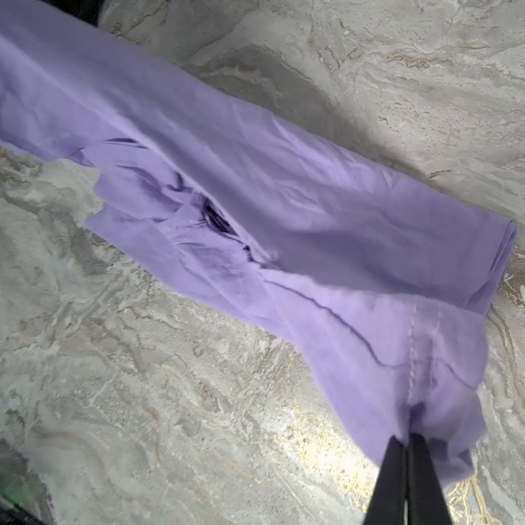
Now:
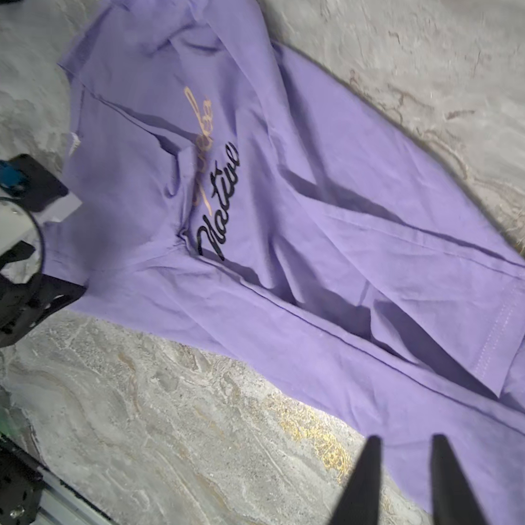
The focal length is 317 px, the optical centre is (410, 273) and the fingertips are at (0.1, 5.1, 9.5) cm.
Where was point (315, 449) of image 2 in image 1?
[333, 475]
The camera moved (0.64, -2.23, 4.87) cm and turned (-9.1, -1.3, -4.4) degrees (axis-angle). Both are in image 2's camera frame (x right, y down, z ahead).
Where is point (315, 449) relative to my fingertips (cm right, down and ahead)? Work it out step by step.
In image 1: (333, 475)
Lens distortion: small
With the camera's turn undone = (333, 475) rotated by (9.1, 1.3, 4.4) degrees = (334, 404)
Parallax in y = 404 - 449 = -45 px
Pixels from centre = 404 - 273 = 131 px
Depth = (focal length * move down - pixels from centre * move ahead) / parallax = (317 * (-2.23) - 131 * 4.87) / (-45) = (-706.91 - 637.97) / (-45) = -1344.88 / (-45) = 29.9 cm
Right of the camera ≈ -8.8 cm
Down from the camera ≈ 15.5 cm
From the fingertips = (right, down, depth) - fingertips = (-8.8, 15.5, 29.9) - (0.1, 5.1, 9.5) = (-8.9, 10.4, 20.4) cm
Would closing now pinch that exact spot? no
